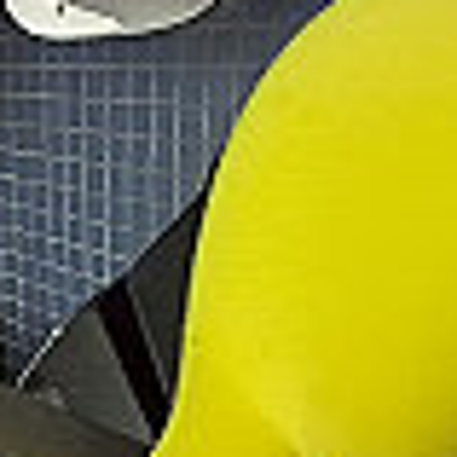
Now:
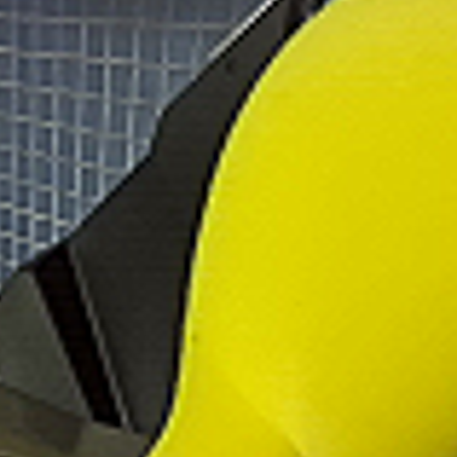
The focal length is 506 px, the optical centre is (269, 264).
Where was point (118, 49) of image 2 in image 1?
[163, 91]
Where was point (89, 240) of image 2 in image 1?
[147, 274]
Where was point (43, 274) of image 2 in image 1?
[106, 309]
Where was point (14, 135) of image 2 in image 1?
[67, 176]
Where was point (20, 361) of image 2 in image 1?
[87, 391]
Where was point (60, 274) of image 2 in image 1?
[120, 307]
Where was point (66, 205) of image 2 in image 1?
[117, 239]
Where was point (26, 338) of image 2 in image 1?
[92, 369]
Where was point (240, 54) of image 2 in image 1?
hidden
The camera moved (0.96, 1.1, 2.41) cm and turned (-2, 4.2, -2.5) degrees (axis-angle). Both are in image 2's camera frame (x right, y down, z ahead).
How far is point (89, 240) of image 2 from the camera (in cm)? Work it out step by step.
In image 1: (147, 274)
Lens distortion: small
With the camera's turn undone = (147, 274) rotated by (2, -4.2, 2.5) degrees = (107, 250)
Shift in x = 107 - 89 = 18 px
Pixels from centre = 107 - 269 = -162 px
Depth = (focal length · move right - pixels from centre · move ahead) / shift = (506 · 0.96 - (-162) · 2.41) / 18 = (485.76 - (-390.42)) / 18 = 876.18 / 18 = 48.7 cm
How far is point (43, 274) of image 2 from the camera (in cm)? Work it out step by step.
In image 1: (106, 309)
Lens distortion: small
With the camera's turn undone = (106, 309) rotated by (2, -4.2, 2.5) degrees = (63, 284)
Shift in x = 63 - 43 = 20 px
Pixels from centre = 63 - 269 = -206 px
Depth = (focal length · move right - pixels from centre · move ahead) / shift = (506 · 0.96 - (-206) · 2.41) / 20 = (485.76 - (-496.46)) / 20 = 982.22 / 20 = 49.1 cm
